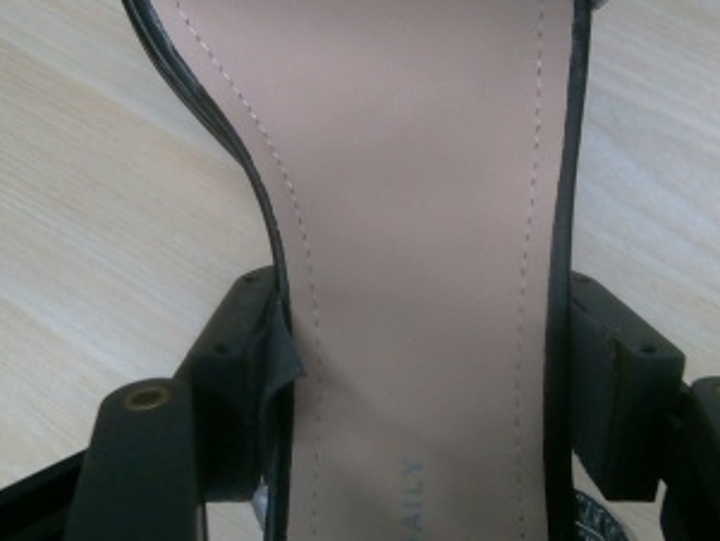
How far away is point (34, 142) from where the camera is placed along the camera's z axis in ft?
0.591

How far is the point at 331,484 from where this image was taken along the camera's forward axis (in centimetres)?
8.4

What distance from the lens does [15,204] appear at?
7.19 inches

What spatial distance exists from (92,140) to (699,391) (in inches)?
7.27

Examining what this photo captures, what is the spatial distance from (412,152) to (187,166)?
0.115 meters

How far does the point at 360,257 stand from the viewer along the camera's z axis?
0.081 metres

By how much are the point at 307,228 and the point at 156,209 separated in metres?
0.112

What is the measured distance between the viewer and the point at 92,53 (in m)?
0.175

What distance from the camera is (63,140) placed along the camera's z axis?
0.586 feet

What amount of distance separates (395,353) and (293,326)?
1.7 centimetres

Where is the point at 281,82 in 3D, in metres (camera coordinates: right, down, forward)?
(-0.012, -0.029, 0.080)

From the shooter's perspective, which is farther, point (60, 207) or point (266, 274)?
point (60, 207)

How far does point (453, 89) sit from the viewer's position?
7.9 centimetres

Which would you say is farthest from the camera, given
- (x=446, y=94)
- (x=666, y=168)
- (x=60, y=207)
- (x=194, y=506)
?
(x=60, y=207)

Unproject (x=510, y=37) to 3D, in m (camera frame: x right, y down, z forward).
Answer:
(0.023, -0.035, 0.078)

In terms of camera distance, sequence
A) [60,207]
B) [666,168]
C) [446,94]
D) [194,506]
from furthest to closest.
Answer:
[60,207]
[666,168]
[446,94]
[194,506]

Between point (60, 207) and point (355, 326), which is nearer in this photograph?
point (355, 326)

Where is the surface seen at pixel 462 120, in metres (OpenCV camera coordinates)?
(0.016, -0.023, 0.079)

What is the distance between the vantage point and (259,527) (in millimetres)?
176

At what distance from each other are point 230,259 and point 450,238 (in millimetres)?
108

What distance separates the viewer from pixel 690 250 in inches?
5.92

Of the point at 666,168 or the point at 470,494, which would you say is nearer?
the point at 470,494
